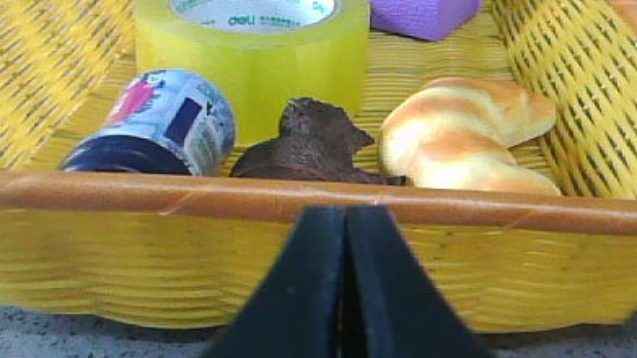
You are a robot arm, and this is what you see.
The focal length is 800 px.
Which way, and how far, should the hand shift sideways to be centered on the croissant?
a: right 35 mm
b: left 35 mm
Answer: a: right 35 mm
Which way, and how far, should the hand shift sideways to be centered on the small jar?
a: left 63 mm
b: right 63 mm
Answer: a: left 63 mm
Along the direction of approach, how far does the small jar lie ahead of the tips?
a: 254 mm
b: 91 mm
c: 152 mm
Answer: c: 152 mm
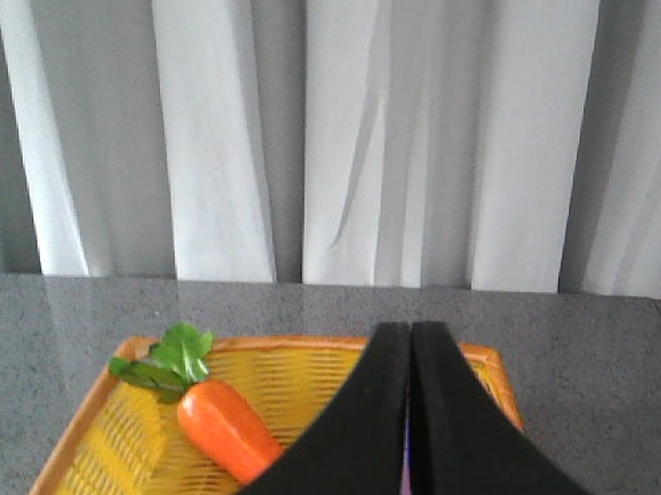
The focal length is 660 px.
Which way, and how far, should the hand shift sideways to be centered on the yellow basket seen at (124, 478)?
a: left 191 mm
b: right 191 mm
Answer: a: left 191 mm
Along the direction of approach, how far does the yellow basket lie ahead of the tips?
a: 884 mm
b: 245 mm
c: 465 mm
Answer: b: 245 mm
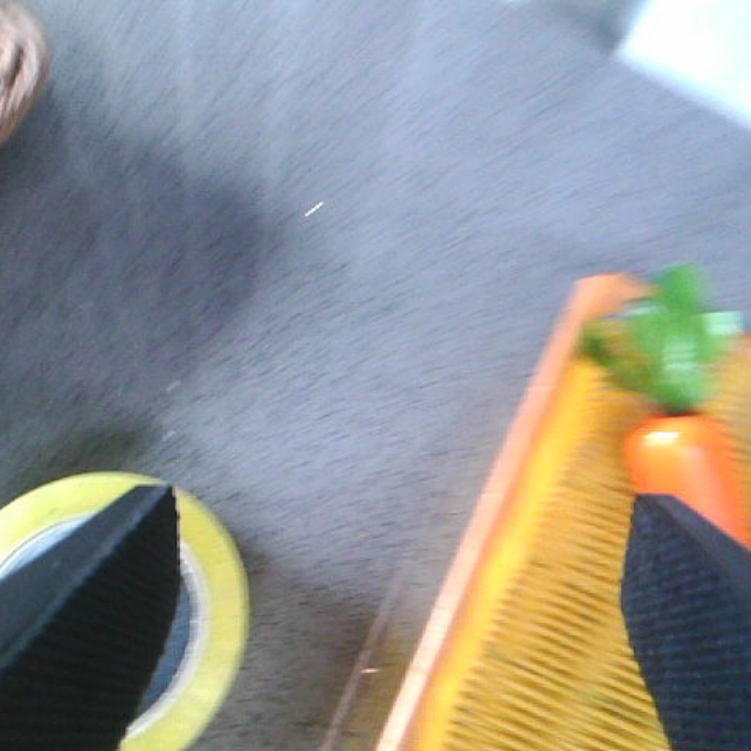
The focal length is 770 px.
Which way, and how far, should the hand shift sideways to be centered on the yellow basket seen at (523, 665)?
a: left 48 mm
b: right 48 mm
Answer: b: right 48 mm
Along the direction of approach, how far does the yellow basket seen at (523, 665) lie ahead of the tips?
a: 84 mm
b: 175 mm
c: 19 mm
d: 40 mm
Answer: b: 175 mm
